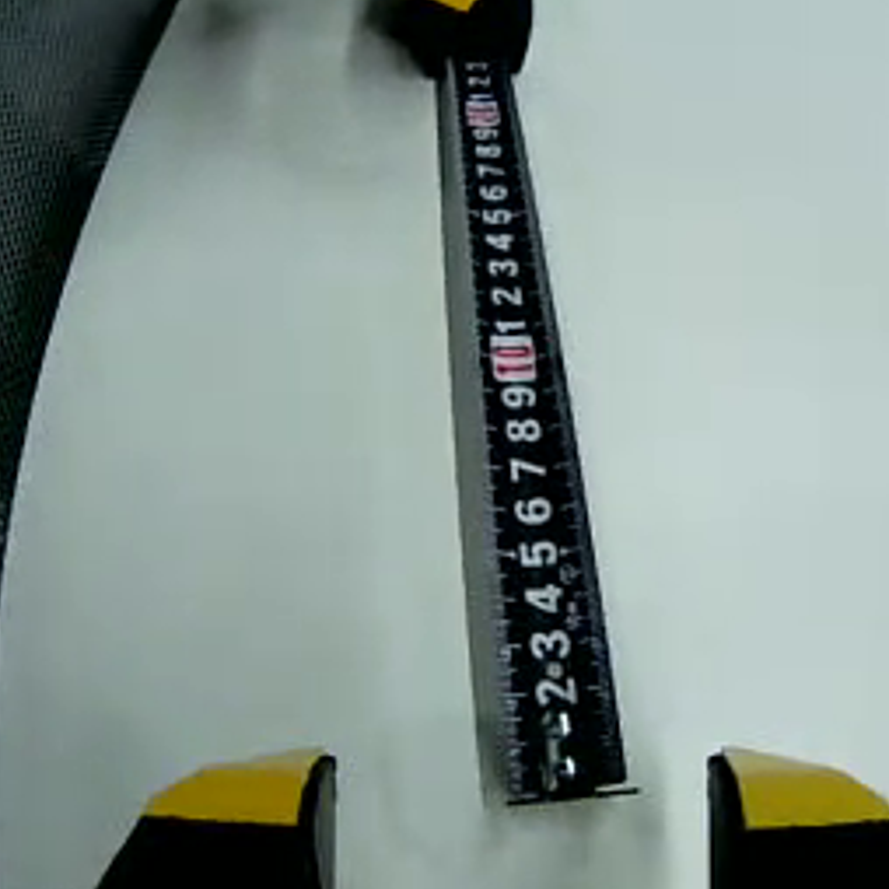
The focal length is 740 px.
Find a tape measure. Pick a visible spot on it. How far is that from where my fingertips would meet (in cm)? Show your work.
Where the fingertips would meet: pixel (519, 751), depth ~ 12.5 cm
Tape measure: pixel (526, 530), depth ~ 15.8 cm
Ahead = object depth - fingertip depth = 15.8 - 12.5 = 3.3 cm
Right of the fingertips ~ 0.2 cm
Down from the fingertips ~ -3.6 cm
Total distance = sqrt(ahead**2 + right**2 + down**2) = sqrt(3.3**2 + 0.2**2 + (-3.6)**2) = 4.9 cm
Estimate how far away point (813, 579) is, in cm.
16.5
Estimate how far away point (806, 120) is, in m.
0.248
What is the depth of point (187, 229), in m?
0.220
